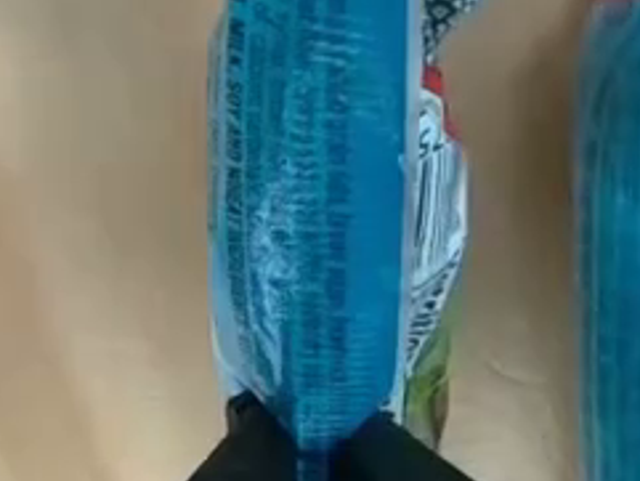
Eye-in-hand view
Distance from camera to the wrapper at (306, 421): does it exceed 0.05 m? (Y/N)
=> Y.
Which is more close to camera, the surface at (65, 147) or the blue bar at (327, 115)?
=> The blue bar at (327, 115).
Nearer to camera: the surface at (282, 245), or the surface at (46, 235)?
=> The surface at (282, 245).
